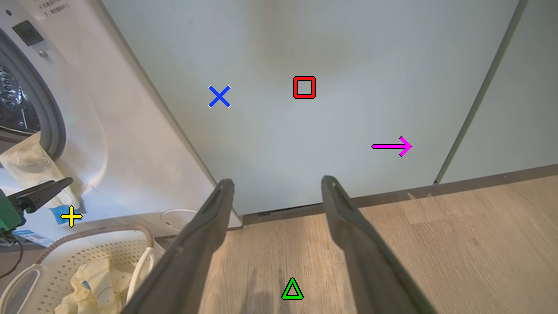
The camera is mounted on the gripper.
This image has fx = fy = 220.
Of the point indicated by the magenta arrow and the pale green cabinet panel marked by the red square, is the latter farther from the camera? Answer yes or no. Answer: No
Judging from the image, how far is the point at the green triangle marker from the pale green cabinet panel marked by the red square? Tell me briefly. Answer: Around 387 mm, point to point.
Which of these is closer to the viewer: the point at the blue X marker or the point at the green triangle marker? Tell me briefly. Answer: The point at the blue X marker is nearer the lens.
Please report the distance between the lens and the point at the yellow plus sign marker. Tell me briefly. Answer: I'd say 408 mm.
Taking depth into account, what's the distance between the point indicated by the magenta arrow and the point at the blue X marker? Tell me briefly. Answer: It comes to 308 mm.
